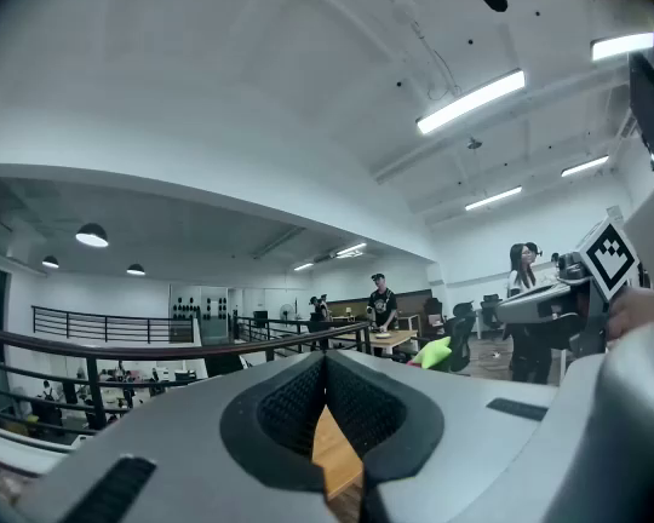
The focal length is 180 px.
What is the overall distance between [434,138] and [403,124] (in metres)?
0.536

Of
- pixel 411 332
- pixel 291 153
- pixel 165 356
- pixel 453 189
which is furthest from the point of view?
pixel 453 189

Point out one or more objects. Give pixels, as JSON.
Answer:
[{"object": "table", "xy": [334, 453]}]

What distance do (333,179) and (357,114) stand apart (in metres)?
1.003

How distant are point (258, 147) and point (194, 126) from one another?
63.7 cm

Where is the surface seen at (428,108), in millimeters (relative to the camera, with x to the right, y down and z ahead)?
(1403, -2102, 1905)

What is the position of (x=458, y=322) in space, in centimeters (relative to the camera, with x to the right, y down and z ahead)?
(106.3, 49.1, 126.6)

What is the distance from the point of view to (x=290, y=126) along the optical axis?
1.951m

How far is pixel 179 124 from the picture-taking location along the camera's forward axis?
1.065 metres

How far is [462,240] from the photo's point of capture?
437.4cm

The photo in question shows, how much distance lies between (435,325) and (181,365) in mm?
8372

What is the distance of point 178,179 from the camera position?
1033 mm

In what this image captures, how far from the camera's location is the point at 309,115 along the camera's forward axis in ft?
6.752

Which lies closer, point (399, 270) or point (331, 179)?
point (331, 179)

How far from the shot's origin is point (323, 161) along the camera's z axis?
2.256m

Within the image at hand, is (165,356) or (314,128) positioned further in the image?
(314,128)

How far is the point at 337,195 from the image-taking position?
2272 mm

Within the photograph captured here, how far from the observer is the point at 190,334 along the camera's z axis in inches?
200.28
